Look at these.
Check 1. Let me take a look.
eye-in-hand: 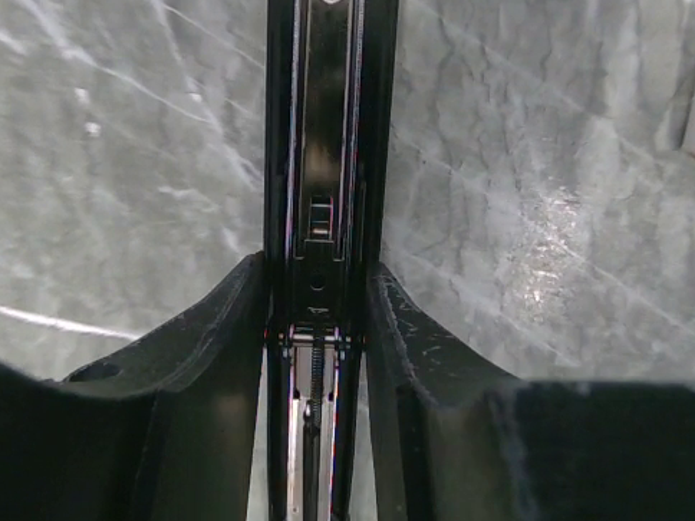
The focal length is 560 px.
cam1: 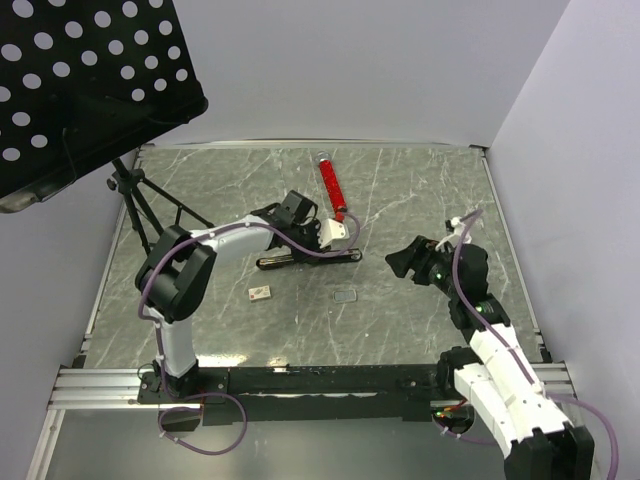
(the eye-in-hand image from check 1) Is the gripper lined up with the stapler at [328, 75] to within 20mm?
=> Nope.
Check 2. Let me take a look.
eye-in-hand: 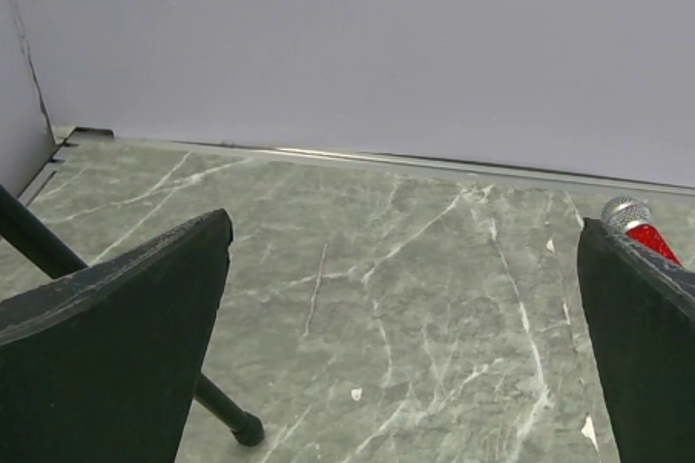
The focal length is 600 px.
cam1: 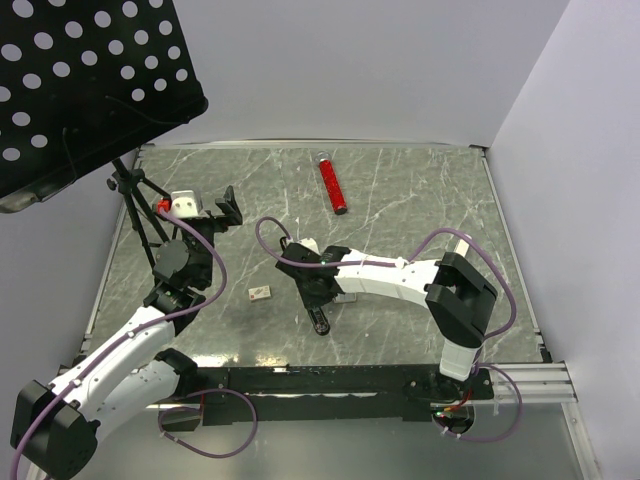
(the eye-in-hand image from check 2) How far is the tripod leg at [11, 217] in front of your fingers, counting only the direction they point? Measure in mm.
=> 42
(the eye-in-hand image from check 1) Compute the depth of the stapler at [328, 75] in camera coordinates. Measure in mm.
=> 135
